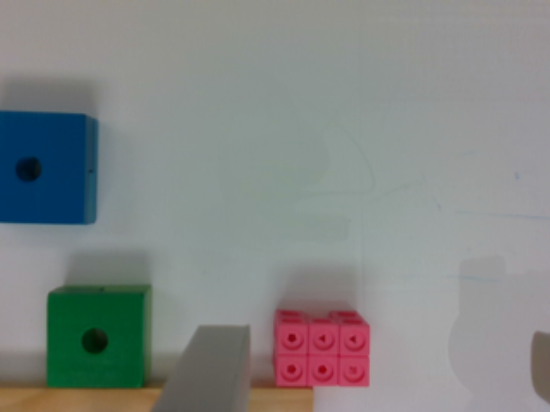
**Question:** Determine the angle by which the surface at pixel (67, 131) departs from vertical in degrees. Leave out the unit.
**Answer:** 88

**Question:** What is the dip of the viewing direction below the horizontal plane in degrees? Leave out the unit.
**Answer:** 87

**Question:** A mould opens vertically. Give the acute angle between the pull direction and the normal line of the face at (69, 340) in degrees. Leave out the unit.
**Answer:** 1

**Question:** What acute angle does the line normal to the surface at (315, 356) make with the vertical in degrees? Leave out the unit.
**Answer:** 0

